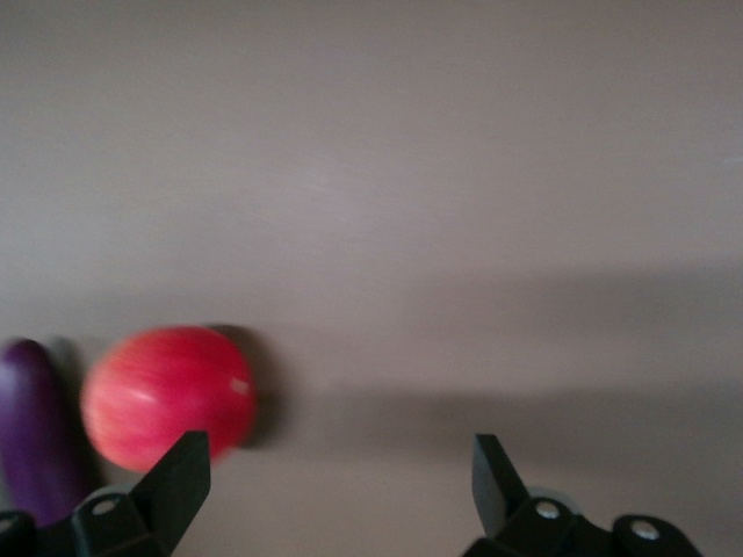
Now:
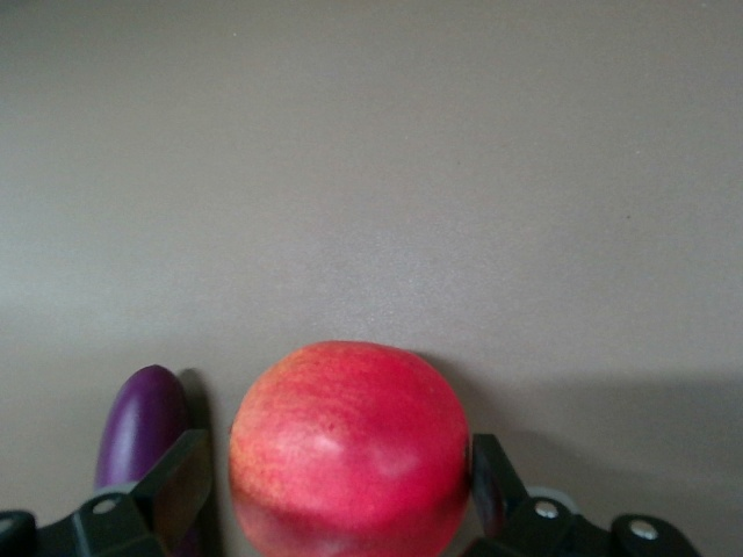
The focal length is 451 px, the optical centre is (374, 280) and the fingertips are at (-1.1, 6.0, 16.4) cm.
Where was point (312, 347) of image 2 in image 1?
[133, 338]
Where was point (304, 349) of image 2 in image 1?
[127, 340]
